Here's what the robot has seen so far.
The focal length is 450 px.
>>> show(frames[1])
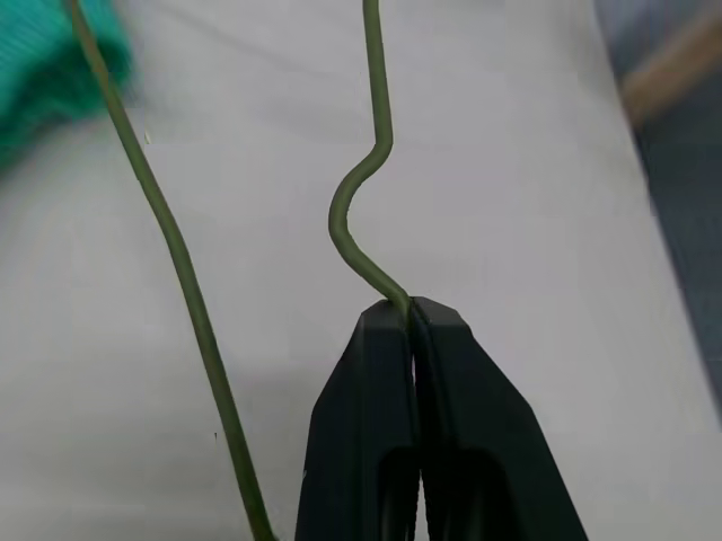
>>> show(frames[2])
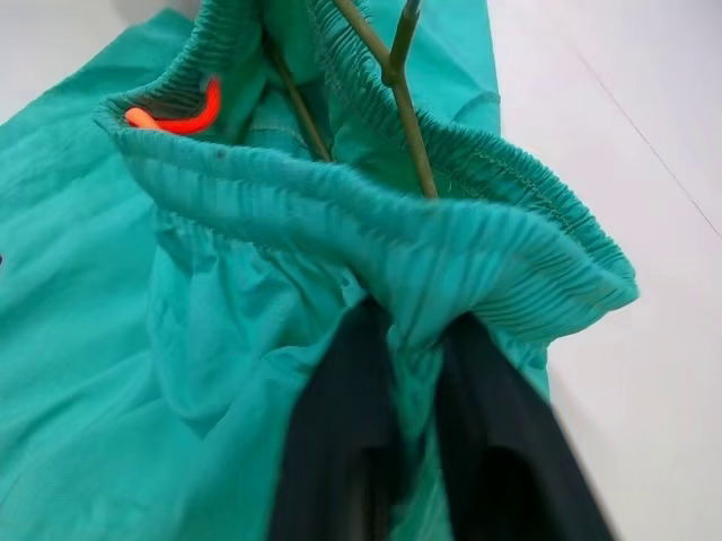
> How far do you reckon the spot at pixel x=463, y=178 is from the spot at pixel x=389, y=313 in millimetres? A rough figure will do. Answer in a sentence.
Between the spot at pixel x=463, y=178 and the spot at pixel x=389, y=313, the distance is 51 mm.
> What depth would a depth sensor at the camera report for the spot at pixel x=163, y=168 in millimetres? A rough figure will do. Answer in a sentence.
The scene depth at the spot at pixel x=163, y=168 is 98 mm.
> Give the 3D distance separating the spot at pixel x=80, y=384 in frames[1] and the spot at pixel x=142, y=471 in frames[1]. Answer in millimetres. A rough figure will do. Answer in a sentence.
As the crow flies, the spot at pixel x=80, y=384 in frames[1] to the spot at pixel x=142, y=471 in frames[1] is 29 mm.
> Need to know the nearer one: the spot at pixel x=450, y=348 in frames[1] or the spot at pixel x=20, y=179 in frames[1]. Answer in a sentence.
From the camera's viewpoint, the closer of the spot at pixel x=450, y=348 in frames[1] and the spot at pixel x=20, y=179 in frames[1] is the spot at pixel x=450, y=348 in frames[1].
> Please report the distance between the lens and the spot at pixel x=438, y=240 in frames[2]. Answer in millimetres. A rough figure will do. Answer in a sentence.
Relative to the camera, the spot at pixel x=438, y=240 in frames[2] sits at a depth of 66 mm.
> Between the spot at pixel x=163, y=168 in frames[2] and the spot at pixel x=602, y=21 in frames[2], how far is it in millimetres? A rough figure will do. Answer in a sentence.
A straight line from the spot at pixel x=602, y=21 in frames[2] to the spot at pixel x=163, y=168 in frames[2] would be 355 mm long.
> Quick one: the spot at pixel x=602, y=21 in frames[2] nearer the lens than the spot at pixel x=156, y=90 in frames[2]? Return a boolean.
False
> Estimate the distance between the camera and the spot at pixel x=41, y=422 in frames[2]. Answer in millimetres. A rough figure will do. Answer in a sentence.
Relative to the camera, the spot at pixel x=41, y=422 in frames[2] sits at a depth of 120 mm.
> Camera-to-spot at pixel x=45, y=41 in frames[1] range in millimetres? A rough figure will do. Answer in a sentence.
The spot at pixel x=45, y=41 in frames[1] is at a depth of 144 mm.
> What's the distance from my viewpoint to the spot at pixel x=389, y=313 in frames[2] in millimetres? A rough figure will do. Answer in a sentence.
The z-distance from the camera to the spot at pixel x=389, y=313 in frames[2] is 75 mm.
